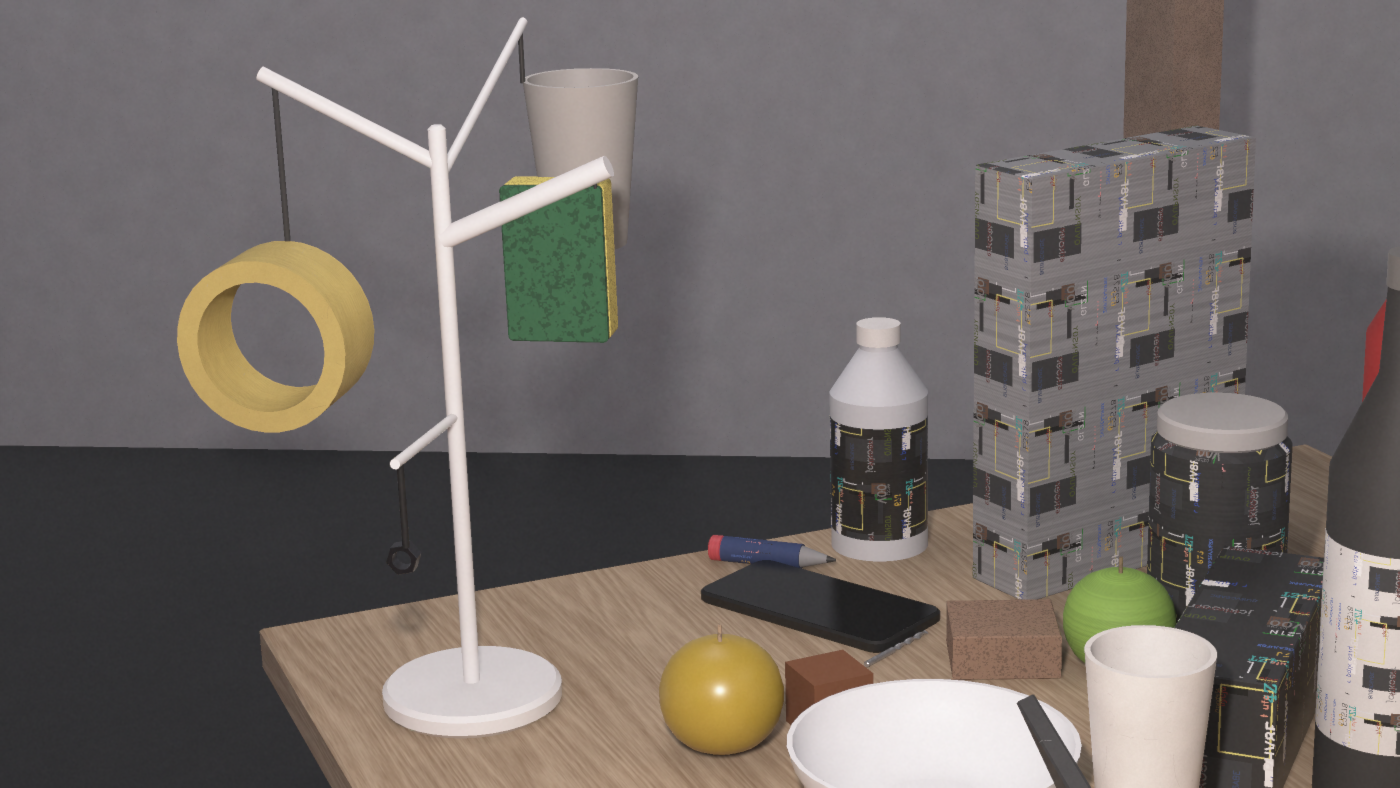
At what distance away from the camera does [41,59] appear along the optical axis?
4175 millimetres

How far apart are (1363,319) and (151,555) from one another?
2.097m

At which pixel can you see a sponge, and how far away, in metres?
(561, 267), 1.309 metres

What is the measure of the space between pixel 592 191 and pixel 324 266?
0.161 meters

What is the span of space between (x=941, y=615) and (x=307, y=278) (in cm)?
48.1

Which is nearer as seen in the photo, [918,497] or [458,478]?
[458,478]

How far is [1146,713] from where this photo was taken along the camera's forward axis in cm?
114.8

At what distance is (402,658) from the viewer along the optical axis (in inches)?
57.83

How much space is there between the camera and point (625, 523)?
3.916m

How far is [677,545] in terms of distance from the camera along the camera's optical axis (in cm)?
381.2

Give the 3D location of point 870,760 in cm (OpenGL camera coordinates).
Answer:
(9.5, -20.4, -129.1)

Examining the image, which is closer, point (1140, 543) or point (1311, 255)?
point (1140, 543)

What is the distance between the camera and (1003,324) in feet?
4.886

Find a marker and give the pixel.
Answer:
[764,551]

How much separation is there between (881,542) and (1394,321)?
1.646 ft

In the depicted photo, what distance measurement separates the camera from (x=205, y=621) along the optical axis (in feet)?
11.689

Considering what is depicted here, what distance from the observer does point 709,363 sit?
4.186m

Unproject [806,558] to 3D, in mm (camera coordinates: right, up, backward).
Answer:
(73, -112, -1584)

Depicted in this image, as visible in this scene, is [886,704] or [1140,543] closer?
[886,704]
